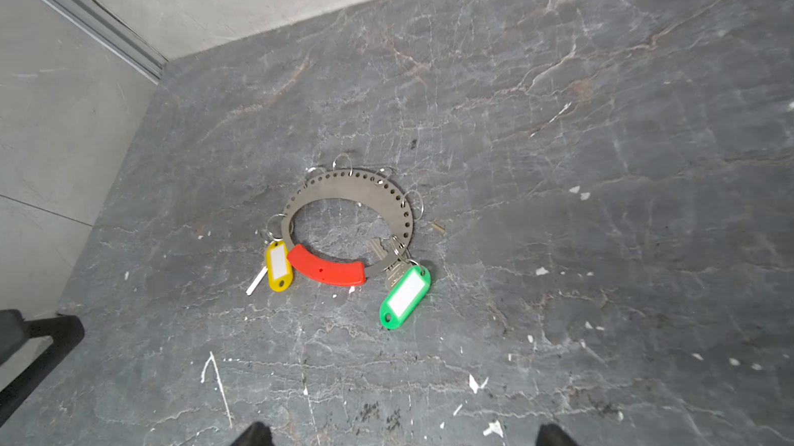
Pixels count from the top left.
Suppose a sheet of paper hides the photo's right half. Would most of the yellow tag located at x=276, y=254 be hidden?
No
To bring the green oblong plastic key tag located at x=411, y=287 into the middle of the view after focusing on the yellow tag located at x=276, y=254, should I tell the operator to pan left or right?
Right
